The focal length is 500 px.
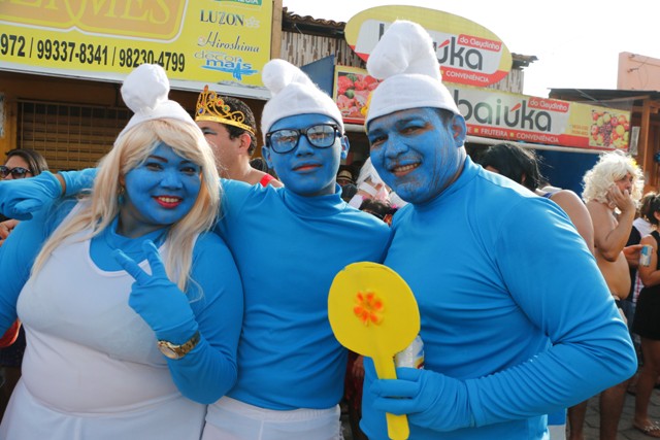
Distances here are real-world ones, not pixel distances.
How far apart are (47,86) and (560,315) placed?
7.66 meters

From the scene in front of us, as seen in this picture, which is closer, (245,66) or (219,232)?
(219,232)

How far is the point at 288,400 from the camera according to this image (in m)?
1.64

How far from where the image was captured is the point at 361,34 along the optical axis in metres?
7.99

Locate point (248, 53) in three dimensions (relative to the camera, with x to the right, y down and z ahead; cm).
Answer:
(-110, -224, 676)

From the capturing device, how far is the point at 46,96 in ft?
23.3

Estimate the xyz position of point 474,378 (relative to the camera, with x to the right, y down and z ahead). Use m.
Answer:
(0.37, 0.41, 1.30)

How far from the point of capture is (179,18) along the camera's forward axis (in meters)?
6.43

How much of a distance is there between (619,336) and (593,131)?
9400 mm

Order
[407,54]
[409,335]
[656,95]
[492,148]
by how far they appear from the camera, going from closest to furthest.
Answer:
[409,335] → [407,54] → [492,148] → [656,95]

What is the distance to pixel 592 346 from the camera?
3.74 feet

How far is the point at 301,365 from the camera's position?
1.67 meters

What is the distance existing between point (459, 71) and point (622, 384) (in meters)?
6.50

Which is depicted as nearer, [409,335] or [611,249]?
[409,335]

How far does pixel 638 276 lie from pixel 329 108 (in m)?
3.78

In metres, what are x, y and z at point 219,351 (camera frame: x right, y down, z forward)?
(-0.34, 0.40, 1.54)

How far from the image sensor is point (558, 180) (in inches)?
388

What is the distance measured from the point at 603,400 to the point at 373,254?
106 inches

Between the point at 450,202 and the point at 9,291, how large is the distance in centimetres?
149

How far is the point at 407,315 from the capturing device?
3.93ft

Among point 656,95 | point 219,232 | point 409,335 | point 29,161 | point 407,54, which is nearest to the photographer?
point 409,335

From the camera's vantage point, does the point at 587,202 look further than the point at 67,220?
Yes

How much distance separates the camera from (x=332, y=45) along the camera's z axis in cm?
834
